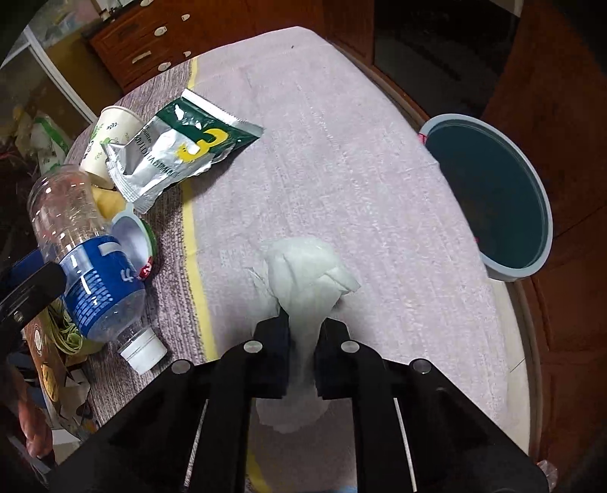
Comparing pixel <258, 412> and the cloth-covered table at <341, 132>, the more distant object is the cloth-covered table at <341, 132>.
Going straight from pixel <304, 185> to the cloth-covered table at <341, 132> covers 62 millimeters.
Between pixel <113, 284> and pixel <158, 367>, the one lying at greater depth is pixel <158, 367>.
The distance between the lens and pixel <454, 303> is 122 millimeters.
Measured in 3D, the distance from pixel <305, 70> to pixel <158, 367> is 331 millimeters.
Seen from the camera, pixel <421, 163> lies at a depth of 159 millimeters.
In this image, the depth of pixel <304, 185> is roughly 164 millimeters.
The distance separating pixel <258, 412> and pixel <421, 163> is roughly 211 millimeters.
